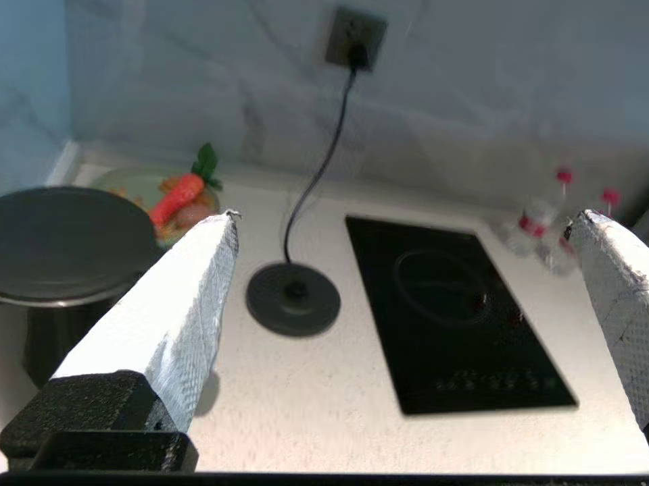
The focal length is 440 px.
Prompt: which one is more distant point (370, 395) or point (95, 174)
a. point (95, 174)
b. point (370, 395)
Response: a

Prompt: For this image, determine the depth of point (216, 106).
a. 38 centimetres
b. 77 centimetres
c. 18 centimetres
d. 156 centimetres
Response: b

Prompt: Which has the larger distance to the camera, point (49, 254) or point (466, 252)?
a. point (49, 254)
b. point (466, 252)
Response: b

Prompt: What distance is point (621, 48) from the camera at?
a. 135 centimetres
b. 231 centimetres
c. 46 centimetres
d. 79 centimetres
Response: d

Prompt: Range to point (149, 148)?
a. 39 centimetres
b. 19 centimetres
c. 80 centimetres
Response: c

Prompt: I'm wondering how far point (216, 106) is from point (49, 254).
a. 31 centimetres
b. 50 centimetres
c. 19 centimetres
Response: b

